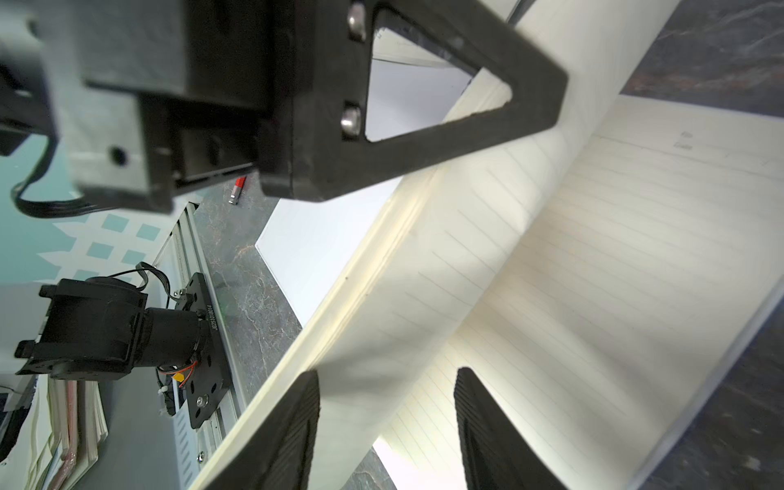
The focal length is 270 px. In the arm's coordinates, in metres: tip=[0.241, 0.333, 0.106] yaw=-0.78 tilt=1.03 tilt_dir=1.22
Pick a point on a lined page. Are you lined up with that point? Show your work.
Lined page: at (643, 268)
Going straight down, the gripper lands at: (474, 386)
Gap right in the picture ≈ 0.093 m
Gap up in the picture ≈ 0.051 m
Picture right, in the arm's axes = (cos(yaw), sin(yaw)) = (cos(-0.78), sin(-0.78)) = (0.711, -0.703)
Picture up, in the arm's axes = (-sin(yaw), cos(yaw)) = (0.703, 0.711)
Move = gap right × picture right + gap up × picture up = 0.093 × (0.711, -0.703) + 0.051 × (0.703, 0.711) = (0.102, -0.029) m
Goal = tip + move = (0.241, 0.333) + (0.102, -0.029) = (0.343, 0.304) m
Length of the move = √(0.102² + (-0.029)²) = 0.106 m
Lined up (within 0.02 m)? 0.106 ≥ 0.02, so no
